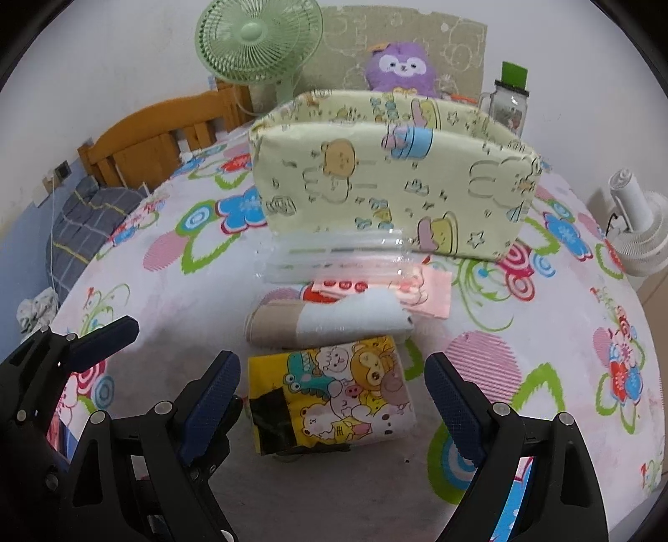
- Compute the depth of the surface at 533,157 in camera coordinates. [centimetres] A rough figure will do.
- 11 centimetres
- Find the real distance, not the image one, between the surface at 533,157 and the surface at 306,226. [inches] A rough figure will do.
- 7 inches
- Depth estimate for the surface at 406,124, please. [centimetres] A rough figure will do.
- 23 centimetres
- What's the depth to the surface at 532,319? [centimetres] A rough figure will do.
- 15 centimetres
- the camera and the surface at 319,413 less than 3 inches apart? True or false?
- False
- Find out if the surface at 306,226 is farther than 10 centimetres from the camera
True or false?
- True
